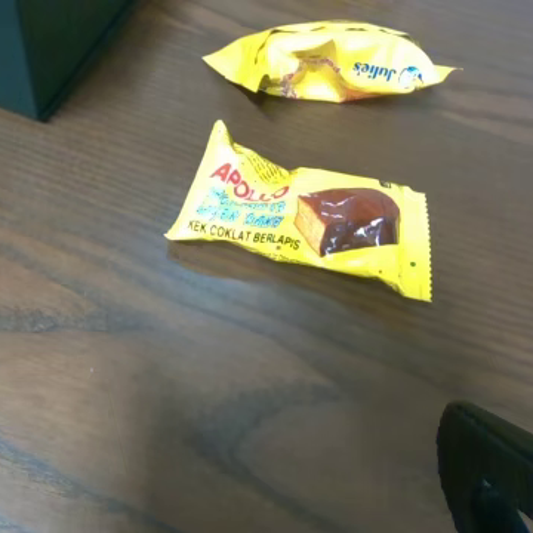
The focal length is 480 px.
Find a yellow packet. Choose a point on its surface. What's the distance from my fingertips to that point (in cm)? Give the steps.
Where the fingertips would meet: at (197, 441), depth ≈ 9.5 cm
Yellow packet: at (332, 221), depth ≈ 19.5 cm
Ahead = object depth - fingertip depth = 19.5 - 9.5 = 10.0 cm
Right of the fingertips ≈ 5.4 cm
Down from the fingertips ≈ -5.2 cm
Total distance = √(ahead² + right² + down²) = √(10.0² + 5.4² + (-5.2)²) = 12.5 cm
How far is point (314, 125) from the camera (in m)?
0.254
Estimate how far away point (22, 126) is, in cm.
22.6
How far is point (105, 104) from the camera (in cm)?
24.0
